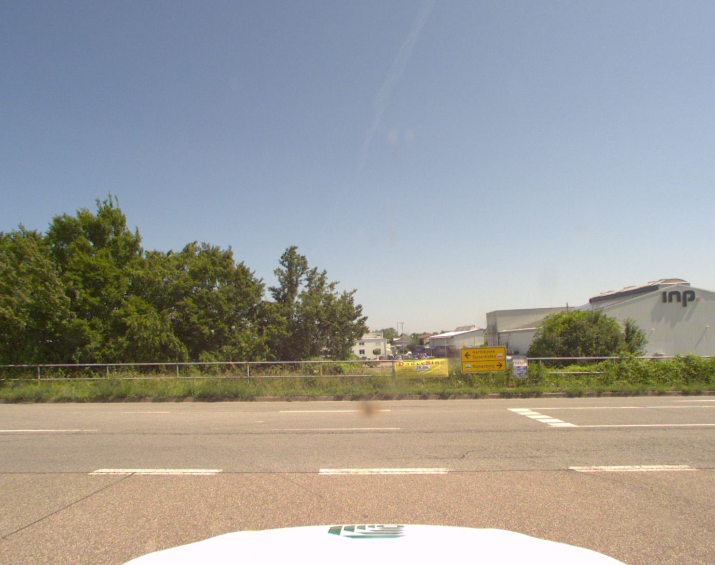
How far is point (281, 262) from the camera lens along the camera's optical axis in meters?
23.2

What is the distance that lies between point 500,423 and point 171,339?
1612 centimetres

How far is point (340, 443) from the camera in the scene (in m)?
7.43

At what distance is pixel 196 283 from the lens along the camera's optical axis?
22250 mm

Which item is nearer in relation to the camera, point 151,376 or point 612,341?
point 151,376

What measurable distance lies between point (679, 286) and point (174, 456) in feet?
191

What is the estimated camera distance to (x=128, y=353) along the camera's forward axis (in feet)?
74.5

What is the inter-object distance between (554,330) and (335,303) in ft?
56.1

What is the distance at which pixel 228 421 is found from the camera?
33.8ft

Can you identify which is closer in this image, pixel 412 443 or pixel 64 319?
pixel 412 443

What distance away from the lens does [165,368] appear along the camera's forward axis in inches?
812

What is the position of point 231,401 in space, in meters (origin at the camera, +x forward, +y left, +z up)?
(15.83, 4.39, -4.09)

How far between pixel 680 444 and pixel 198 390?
560 inches

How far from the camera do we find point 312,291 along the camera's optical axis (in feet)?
77.4

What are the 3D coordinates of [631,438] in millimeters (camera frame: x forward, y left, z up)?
(7513, -4569, -2573)

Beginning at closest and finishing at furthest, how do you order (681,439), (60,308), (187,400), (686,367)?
(681,439) < (187,400) < (686,367) < (60,308)

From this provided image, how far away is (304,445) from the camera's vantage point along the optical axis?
7309 mm

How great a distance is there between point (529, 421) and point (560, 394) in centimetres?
695

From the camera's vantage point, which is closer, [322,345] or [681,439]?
[681,439]

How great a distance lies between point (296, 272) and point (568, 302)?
157 ft

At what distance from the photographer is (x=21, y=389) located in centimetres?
1936

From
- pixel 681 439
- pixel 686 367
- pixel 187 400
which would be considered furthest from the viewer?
pixel 686 367

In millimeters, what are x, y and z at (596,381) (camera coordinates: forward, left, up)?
(18248, -9479, -3916)
